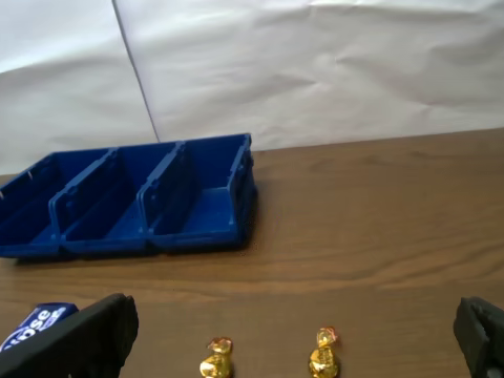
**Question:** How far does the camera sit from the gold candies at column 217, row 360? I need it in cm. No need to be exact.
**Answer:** 26 centimetres.

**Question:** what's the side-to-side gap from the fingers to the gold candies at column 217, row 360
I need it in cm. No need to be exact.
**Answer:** Just about 6 centimetres to the left.

